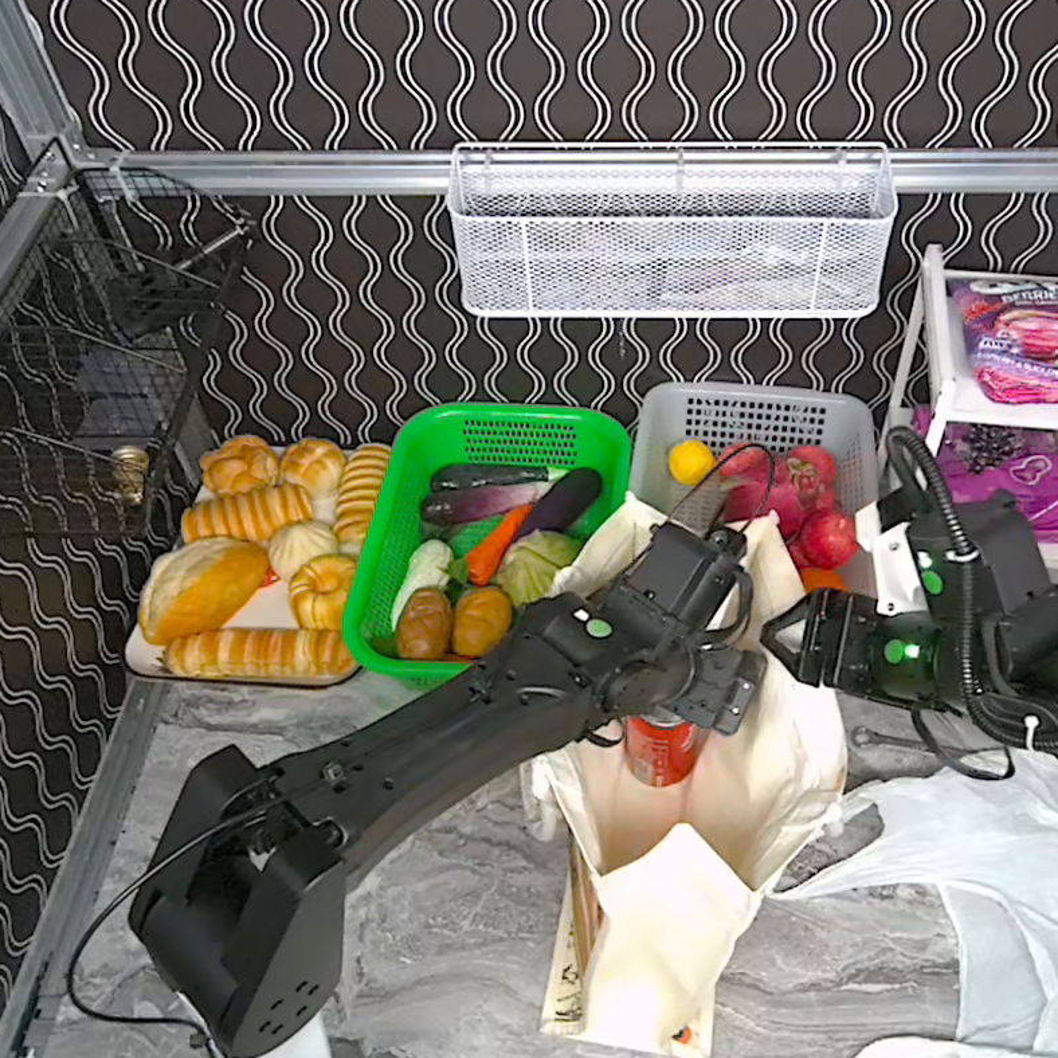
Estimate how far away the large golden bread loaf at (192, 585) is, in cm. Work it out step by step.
Opposite edges: (142, 635), (242, 535)
Actual size ≈ 14.6 cm
Apparent size = √((242 − 142)² + (635 − 535)²) = 141 px
Focal length ≈ 1000 px
Depth = focal length × actual size ÷ apparent size = 1000 × 14.6 ÷ 141 = 103.5 cm
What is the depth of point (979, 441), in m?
0.935
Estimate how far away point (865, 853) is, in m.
0.900
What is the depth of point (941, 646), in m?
0.613
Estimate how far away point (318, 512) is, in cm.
117.7
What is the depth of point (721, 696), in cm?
76.0
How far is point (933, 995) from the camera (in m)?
0.848
